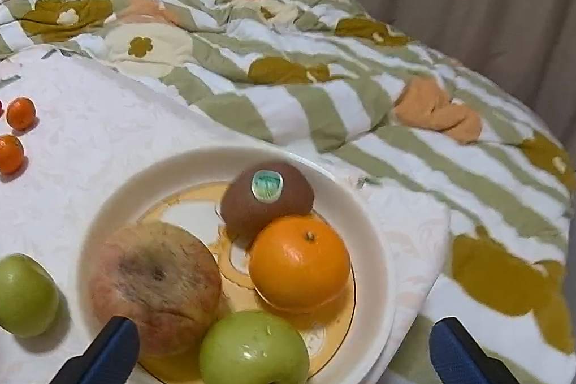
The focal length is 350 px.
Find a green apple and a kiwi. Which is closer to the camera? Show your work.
Green apple: pixel (254, 359), depth ≈ 14.7 cm
Kiwi: pixel (273, 190), depth ≈ 21.6 cm
Compare the depths: 14.7 < 21.6
Answer: green apple
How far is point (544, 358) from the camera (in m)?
0.294
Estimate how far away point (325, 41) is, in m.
0.851
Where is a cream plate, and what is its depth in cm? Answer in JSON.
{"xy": [144, 193], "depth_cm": 23.7}
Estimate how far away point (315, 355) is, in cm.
19.7
